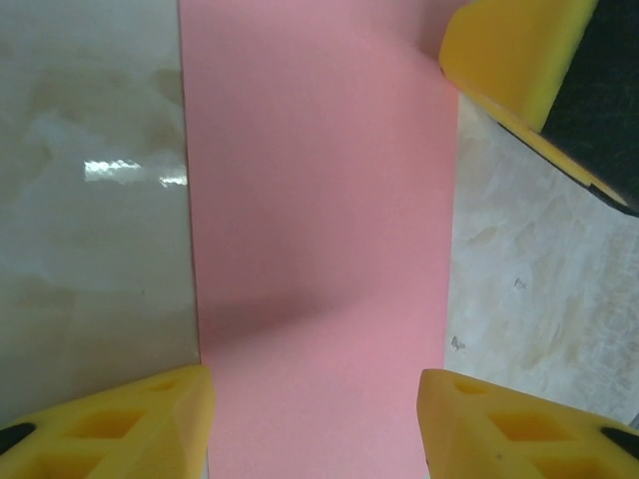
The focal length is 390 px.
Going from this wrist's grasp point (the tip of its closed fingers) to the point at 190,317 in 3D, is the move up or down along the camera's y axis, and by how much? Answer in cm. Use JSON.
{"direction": "up", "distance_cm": 1.7}

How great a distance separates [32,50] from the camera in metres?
0.06

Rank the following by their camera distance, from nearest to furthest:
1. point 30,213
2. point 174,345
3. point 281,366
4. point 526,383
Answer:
point 30,213
point 174,345
point 281,366
point 526,383

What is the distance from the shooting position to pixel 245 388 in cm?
10.4

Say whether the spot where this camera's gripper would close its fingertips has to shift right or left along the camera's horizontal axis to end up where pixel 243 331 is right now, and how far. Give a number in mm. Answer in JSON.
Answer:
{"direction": "left", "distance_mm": 19}

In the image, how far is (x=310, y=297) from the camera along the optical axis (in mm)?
111

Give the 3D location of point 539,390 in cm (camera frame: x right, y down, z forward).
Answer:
(14.0, 9.1, 24.0)

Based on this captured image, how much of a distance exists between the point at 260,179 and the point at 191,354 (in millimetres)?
45

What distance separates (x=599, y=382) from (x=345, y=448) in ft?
1.00

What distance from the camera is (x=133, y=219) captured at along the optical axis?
0.08 m

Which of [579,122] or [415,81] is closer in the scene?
[579,122]

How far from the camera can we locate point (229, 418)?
0.336 feet

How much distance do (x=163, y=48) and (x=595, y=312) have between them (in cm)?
32.2

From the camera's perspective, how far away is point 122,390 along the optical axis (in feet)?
0.25

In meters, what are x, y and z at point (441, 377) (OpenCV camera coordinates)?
(0.027, 0.029, 0.083)

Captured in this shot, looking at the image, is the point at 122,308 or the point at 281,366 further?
the point at 281,366

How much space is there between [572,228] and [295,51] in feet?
0.66

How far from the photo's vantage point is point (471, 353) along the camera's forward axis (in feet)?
0.58

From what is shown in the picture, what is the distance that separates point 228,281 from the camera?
0.09 m

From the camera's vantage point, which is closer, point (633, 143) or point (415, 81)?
point (633, 143)

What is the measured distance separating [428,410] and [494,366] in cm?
12.8

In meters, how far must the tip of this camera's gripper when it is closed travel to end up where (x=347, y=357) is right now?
0.03

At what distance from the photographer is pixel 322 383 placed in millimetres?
121

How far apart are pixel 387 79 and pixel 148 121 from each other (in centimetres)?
6.9

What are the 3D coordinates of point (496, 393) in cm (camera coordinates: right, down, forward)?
(3.6, 2.9, 7.6)

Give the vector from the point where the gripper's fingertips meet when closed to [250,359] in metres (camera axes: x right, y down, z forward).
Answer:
(-0.017, -0.004, 0.009)

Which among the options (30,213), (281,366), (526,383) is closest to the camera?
(30,213)
